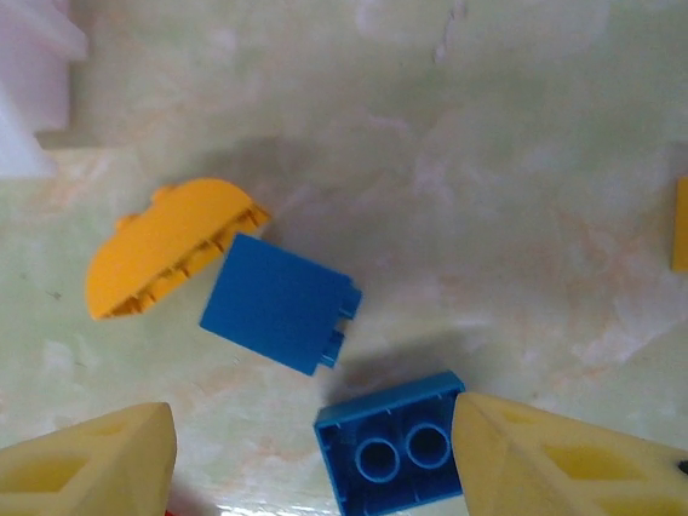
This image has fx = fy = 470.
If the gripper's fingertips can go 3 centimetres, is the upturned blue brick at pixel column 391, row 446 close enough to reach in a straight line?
nope

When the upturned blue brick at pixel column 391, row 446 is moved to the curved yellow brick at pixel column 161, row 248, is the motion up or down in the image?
up

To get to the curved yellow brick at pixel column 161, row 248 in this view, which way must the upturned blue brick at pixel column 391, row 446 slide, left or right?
left

